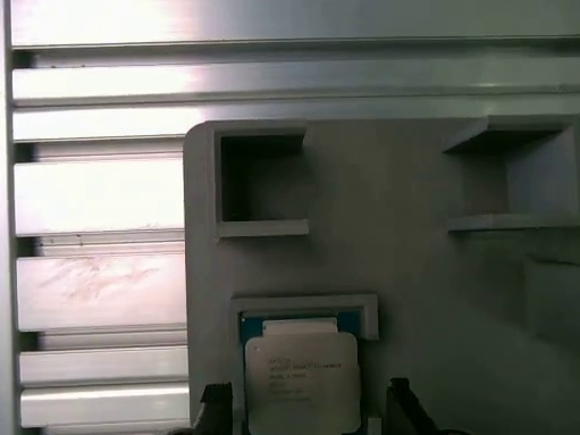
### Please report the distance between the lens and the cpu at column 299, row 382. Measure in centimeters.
approximately 16.8 cm

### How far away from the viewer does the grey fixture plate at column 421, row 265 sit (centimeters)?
approximately 18.7 cm

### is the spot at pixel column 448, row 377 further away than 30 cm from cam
nope

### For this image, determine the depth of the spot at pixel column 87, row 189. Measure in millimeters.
approximately 189 mm

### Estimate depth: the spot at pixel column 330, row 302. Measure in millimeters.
approximately 175 mm

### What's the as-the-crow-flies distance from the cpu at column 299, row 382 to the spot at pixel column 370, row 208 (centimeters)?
approximately 7.4 cm

